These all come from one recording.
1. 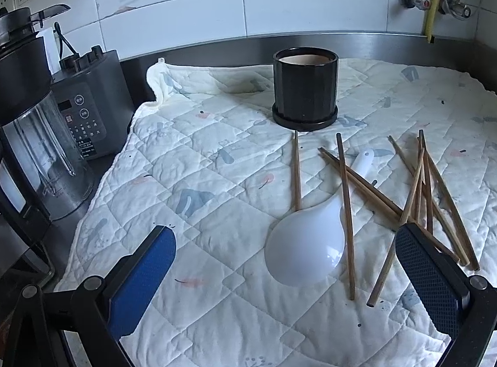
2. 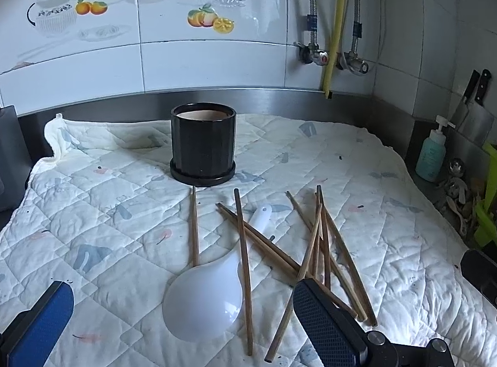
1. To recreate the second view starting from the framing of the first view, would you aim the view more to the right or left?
Right
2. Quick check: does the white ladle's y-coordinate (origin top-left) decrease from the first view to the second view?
No
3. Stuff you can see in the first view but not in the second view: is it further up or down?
Down
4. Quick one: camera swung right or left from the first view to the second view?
Right
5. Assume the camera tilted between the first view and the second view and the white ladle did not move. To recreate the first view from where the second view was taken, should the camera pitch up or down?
Down
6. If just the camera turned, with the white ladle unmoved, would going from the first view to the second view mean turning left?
No
